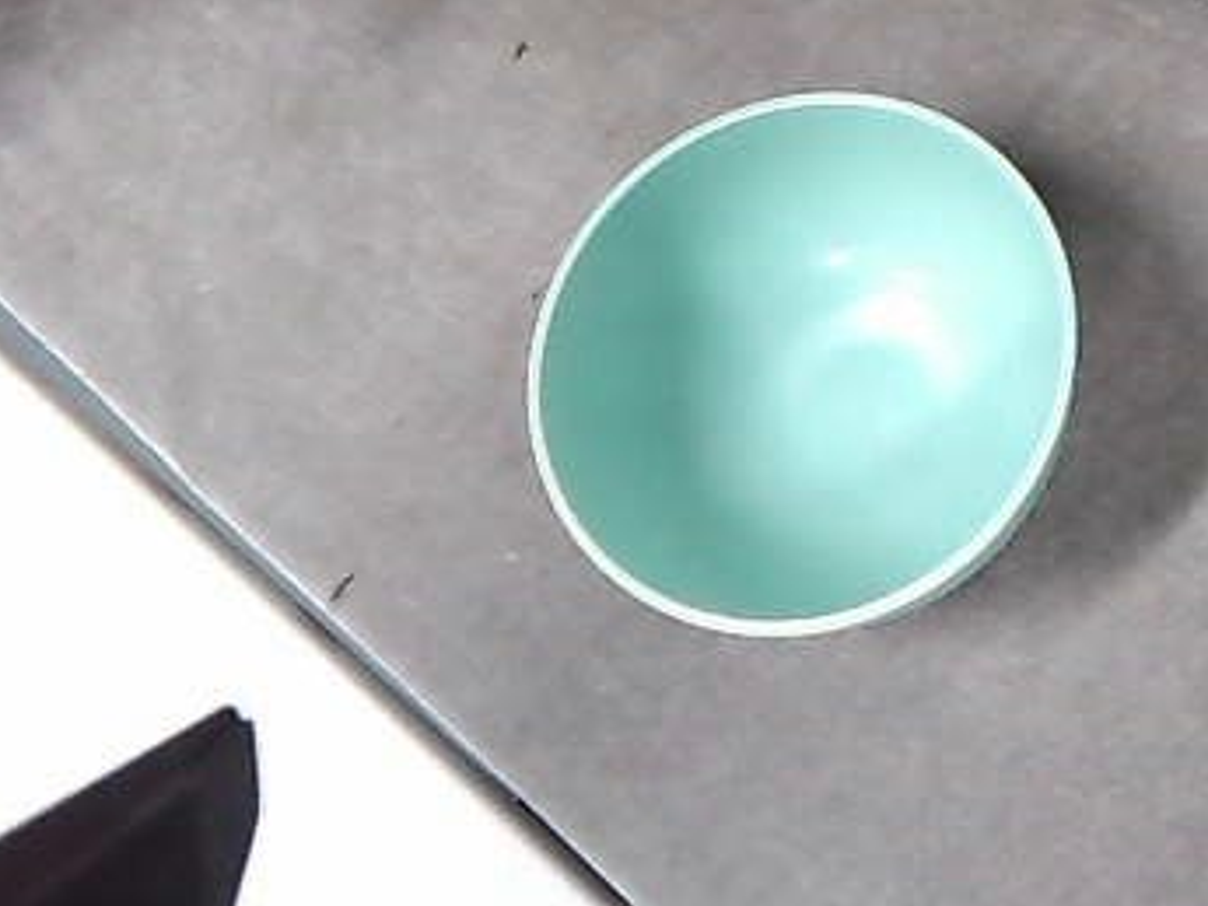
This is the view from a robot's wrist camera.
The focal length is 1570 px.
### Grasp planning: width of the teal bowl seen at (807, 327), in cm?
12.1 centimeters

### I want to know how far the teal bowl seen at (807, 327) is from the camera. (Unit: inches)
15.3 inches

